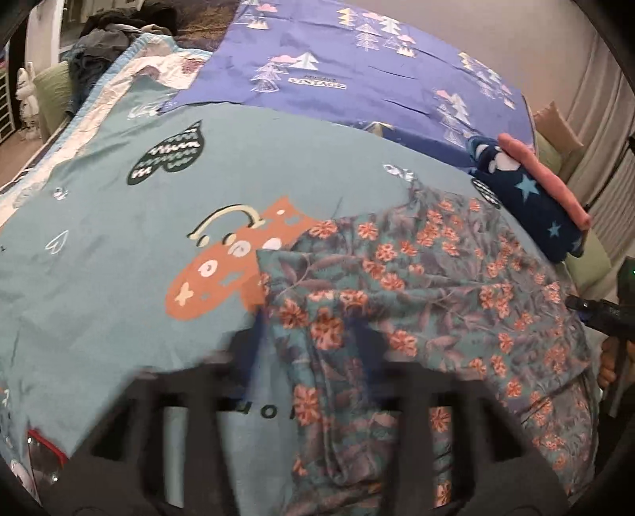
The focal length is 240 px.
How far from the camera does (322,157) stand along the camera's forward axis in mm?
287

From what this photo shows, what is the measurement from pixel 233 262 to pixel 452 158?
0.632 m

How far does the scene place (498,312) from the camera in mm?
154

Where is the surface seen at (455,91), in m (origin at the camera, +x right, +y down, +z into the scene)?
(0.587, -0.633, 0.682)

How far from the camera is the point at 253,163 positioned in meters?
0.289

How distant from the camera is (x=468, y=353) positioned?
0.410 feet

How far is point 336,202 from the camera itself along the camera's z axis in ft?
0.747

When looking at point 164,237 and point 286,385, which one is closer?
point 286,385

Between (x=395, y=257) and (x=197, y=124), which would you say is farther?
(x=197, y=124)

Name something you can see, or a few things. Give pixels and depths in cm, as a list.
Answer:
- purple sheet [357, 75]: 63.2 cm
- teal bedspread [118, 246]: 22.3 cm

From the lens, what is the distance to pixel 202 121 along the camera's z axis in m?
0.373

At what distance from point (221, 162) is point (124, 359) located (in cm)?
25.9

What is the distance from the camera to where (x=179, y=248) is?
0.214 meters

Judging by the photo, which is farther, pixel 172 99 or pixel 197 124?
pixel 172 99

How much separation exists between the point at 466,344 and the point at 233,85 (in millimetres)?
752

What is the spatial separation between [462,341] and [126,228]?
356 mm

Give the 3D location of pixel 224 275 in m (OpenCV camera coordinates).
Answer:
(-0.065, 0.019, 0.183)

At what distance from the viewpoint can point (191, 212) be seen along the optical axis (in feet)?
0.808
